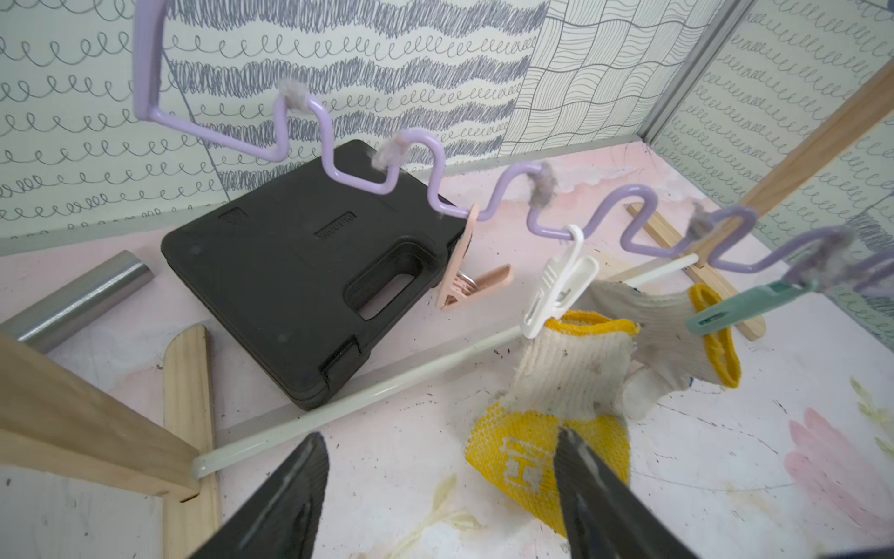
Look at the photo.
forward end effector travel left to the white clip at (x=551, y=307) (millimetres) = 90
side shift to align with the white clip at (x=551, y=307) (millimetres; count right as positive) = 63
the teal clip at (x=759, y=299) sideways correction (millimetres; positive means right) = 189
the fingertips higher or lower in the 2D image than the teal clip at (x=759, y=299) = lower
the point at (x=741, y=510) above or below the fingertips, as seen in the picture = below
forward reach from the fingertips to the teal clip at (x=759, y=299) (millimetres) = 96
